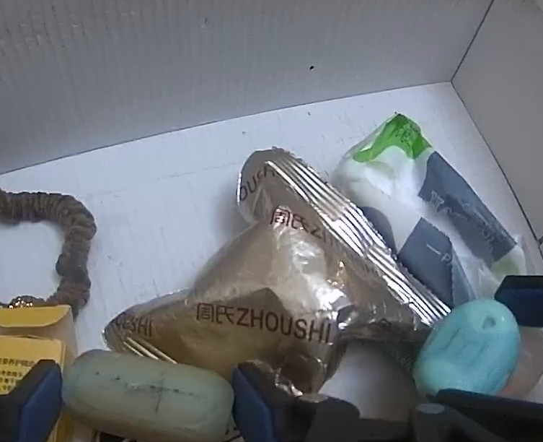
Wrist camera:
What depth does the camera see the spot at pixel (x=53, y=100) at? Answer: 19.2 centimeters.
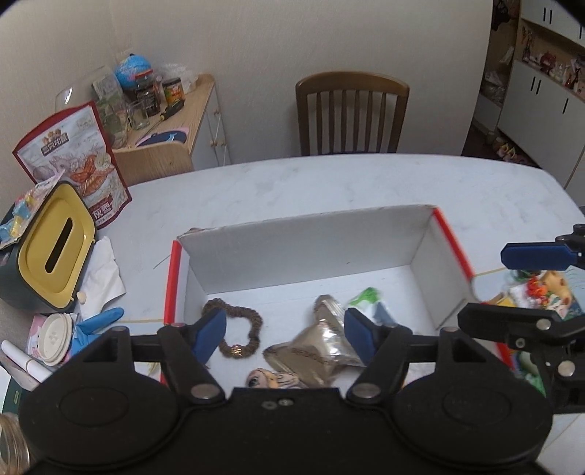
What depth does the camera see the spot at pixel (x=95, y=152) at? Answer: 35.1 centimeters.
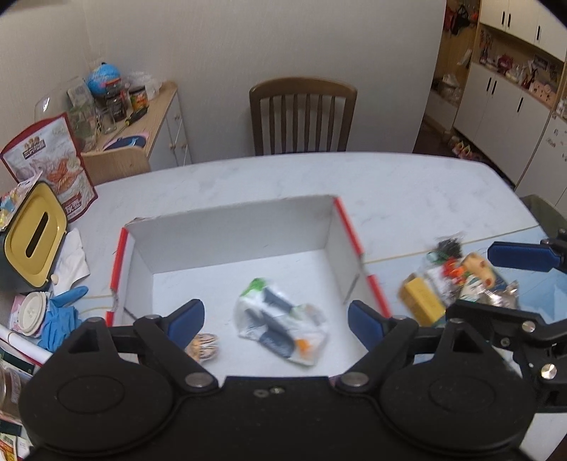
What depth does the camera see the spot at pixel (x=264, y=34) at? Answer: 81.7 centimeters.
